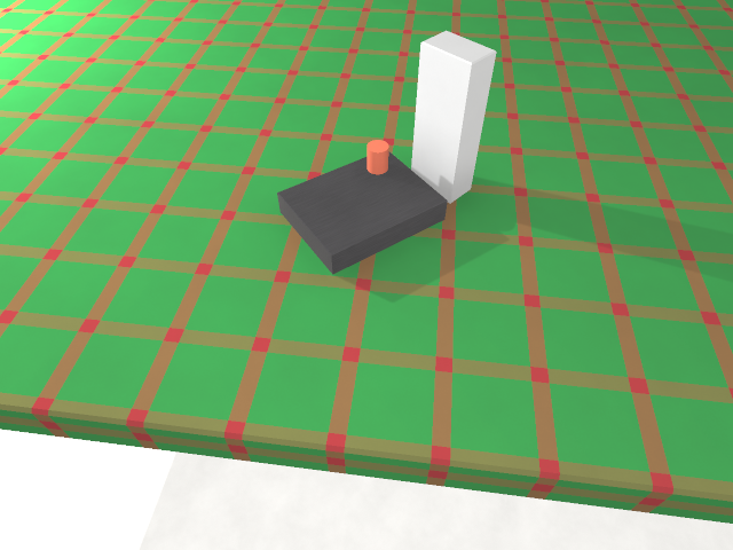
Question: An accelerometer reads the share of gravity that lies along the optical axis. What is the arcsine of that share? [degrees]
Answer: 49

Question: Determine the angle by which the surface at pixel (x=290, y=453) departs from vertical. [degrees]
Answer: 0

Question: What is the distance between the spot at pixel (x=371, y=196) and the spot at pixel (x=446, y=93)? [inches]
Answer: 3.0

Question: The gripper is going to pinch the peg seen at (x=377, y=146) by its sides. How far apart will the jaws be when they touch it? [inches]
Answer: 0.6

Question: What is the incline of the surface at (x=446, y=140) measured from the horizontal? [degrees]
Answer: 90

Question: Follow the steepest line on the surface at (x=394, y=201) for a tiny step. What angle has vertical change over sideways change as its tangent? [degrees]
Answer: 0

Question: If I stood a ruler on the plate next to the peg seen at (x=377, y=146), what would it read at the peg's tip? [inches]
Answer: 0.7

